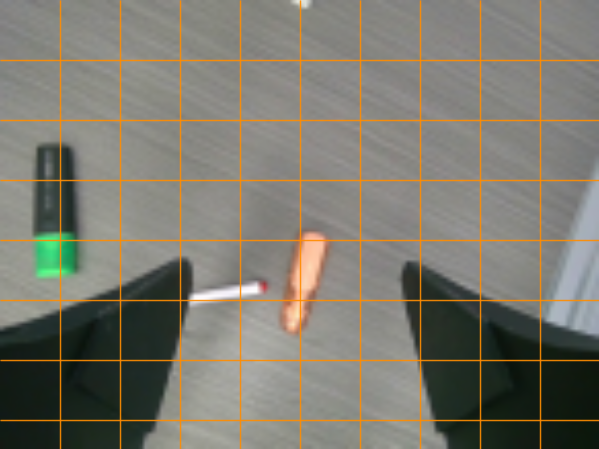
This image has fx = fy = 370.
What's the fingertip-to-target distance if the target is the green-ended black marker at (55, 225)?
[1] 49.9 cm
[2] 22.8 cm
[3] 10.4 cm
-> 2
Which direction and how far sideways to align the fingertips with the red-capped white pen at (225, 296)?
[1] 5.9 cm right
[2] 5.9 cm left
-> 2
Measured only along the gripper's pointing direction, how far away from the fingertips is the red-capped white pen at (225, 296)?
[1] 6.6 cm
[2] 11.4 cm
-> 1
